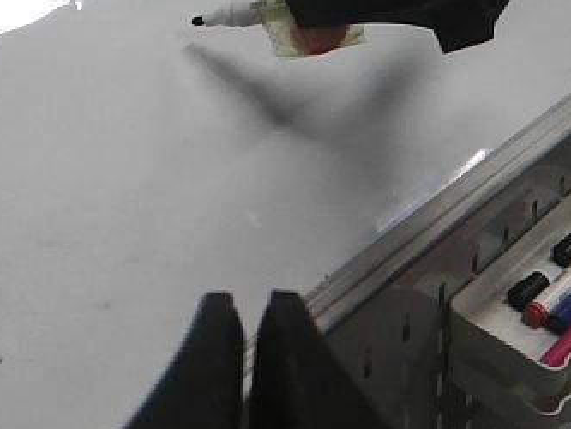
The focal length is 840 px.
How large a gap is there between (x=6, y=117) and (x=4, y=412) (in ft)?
0.405

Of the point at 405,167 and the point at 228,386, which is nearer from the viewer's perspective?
the point at 228,386

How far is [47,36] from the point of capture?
1.275ft

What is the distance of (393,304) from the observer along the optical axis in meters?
0.547

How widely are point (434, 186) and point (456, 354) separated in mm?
193

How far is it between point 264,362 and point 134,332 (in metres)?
0.277

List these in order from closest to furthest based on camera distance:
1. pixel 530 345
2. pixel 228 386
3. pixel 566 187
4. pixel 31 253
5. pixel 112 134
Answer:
pixel 228 386 < pixel 31 253 < pixel 112 134 < pixel 530 345 < pixel 566 187

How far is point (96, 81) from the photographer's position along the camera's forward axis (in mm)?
393

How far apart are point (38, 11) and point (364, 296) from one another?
207 millimetres

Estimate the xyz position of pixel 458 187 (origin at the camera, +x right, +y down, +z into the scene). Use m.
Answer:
(0.094, -0.015, 0.465)

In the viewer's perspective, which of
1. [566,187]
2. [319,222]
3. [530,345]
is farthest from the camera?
[566,187]

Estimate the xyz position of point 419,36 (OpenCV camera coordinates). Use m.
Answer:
(0.079, -0.104, 0.493)

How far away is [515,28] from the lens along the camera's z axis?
0.530 metres

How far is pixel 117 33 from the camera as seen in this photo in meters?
0.406

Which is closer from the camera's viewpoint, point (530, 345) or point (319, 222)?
point (319, 222)

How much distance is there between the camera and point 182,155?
0.401 meters

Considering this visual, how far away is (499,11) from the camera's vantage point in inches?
12.72

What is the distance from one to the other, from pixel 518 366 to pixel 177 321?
285 millimetres

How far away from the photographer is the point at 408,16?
35.0 centimetres

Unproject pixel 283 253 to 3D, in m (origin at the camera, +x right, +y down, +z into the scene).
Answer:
(-0.001, 0.018, 0.408)

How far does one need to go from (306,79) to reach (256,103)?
35 mm

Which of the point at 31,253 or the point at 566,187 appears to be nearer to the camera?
the point at 31,253

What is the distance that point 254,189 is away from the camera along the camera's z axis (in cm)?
41.2
